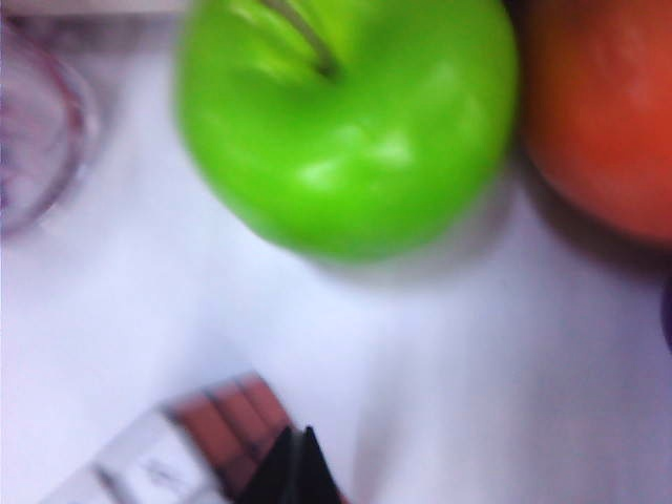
Distance from the fingertips to the apple near (347, 123): 0.063 meters.
